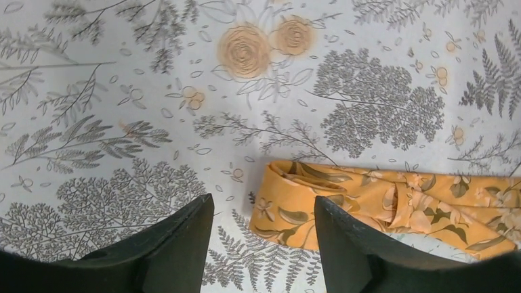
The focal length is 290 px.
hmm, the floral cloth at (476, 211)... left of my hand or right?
Right.
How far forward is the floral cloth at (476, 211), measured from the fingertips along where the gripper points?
6.7 centimetres.
